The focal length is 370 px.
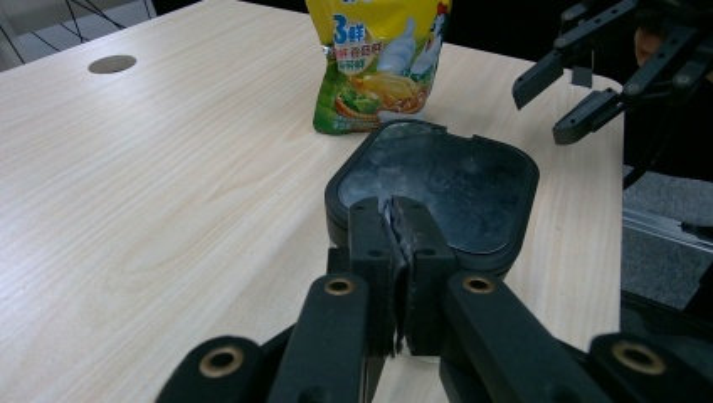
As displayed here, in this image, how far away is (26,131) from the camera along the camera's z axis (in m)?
0.307

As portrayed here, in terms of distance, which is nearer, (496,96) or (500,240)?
(500,240)

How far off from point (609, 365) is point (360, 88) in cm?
26.5

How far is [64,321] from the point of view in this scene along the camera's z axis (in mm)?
191

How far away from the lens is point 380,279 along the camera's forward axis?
0.256ft

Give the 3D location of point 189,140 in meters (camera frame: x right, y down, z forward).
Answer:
(-0.140, -0.052, 0.305)

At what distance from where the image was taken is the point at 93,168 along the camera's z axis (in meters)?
0.276

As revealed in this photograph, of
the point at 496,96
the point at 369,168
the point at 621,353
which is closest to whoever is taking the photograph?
the point at 621,353

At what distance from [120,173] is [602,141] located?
399 millimetres

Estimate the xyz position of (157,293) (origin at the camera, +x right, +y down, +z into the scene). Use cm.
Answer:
(-11.2, 5.1, 20.4)

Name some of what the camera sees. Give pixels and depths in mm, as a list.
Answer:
- jar lid [438, 190]: 129 mm

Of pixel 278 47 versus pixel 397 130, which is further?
pixel 278 47

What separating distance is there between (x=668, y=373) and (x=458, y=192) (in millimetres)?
88

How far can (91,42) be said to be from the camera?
438 mm

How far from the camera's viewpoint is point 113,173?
0.273 m

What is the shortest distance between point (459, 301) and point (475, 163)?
0.093 metres

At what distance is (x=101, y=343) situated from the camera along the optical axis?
0.184 metres

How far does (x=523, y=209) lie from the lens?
13.4 centimetres
